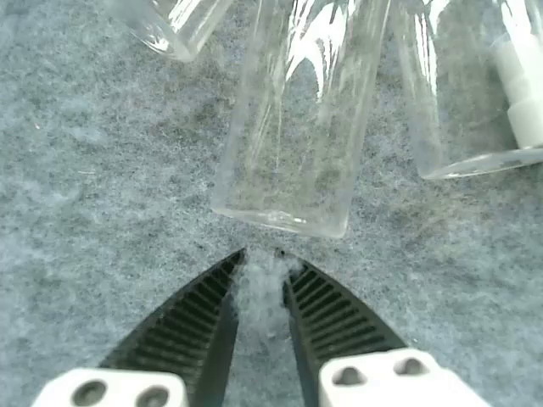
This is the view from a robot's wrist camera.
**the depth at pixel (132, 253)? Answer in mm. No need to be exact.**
It's about 140 mm away.

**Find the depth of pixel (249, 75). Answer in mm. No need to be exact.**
Roughly 146 mm from the viewpoint.

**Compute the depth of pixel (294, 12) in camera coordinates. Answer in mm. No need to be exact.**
Somewhere near 148 mm.

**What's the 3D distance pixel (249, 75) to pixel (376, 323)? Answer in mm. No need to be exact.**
Just about 100 mm.

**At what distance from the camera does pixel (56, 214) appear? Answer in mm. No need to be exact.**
Roughly 142 mm from the viewpoint.

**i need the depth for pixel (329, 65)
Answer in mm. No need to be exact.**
Roughly 146 mm.

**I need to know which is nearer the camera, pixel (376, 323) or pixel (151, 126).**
Pixel (376, 323) is nearer.

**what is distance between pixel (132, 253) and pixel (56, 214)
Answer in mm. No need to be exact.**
Close to 32 mm.

